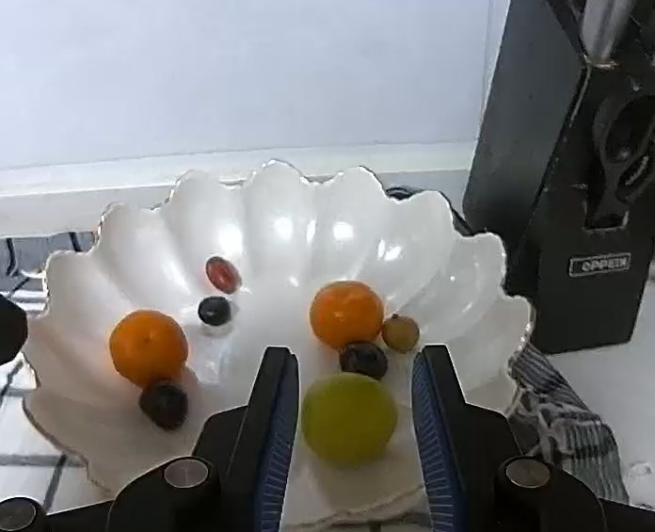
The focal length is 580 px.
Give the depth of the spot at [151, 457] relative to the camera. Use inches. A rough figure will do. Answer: About 11 inches.
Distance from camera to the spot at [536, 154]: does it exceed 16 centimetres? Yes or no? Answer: Yes.
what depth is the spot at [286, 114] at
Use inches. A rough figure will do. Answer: About 18 inches.
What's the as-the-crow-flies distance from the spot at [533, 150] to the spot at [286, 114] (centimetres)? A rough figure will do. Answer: About 22 centimetres.
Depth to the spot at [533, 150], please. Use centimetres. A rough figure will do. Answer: About 30 centimetres.
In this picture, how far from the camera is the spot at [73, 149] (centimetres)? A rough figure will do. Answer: About 45 centimetres.
